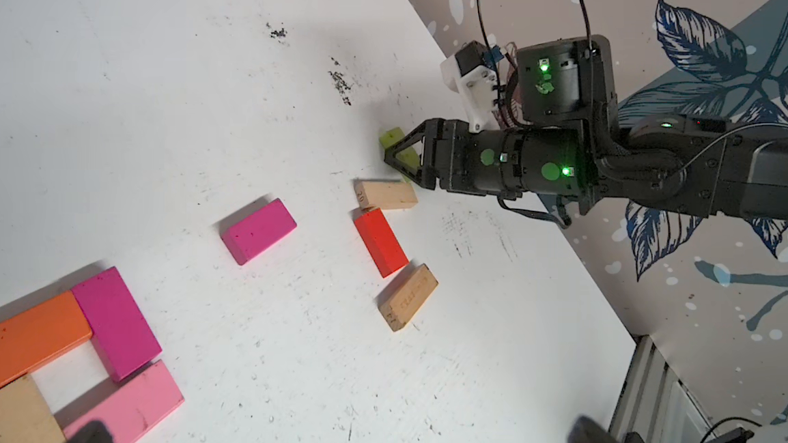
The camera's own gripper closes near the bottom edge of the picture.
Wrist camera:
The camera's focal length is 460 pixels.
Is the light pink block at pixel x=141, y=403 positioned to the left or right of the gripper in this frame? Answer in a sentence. To line up with the light pink block at pixel x=141, y=403, the gripper must shift left.
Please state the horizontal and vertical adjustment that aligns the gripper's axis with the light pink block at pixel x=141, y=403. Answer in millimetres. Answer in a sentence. Aligning the claw with the light pink block at pixel x=141, y=403 in the tool frame takes 113 millimetres to the left and 143 millimetres down.
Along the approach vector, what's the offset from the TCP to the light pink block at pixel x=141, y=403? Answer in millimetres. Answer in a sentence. In the pointing direction, the distance still to close between the jaws and the light pink block at pixel x=141, y=403 is 121 millimetres.
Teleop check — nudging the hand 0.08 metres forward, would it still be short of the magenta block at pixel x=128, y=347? yes
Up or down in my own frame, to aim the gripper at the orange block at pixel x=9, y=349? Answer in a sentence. To aim directly at the orange block at pixel x=9, y=349, the end effector must shift, in its own frame, down.
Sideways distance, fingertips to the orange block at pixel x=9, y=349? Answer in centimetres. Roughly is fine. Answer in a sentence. I need to move sideways to line up with the orange block at pixel x=9, y=349, and the move is 17 centimetres to the left.
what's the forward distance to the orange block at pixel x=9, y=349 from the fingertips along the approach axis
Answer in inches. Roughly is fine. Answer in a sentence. The gripper's remaining advance to be level with the orange block at pixel x=9, y=349 is 5 inches.
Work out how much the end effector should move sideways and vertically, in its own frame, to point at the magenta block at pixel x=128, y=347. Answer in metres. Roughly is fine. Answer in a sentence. To center the magenta block at pixel x=128, y=347 on the tool axis, the gripper moves 0.13 metres to the left and 0.12 metres down.
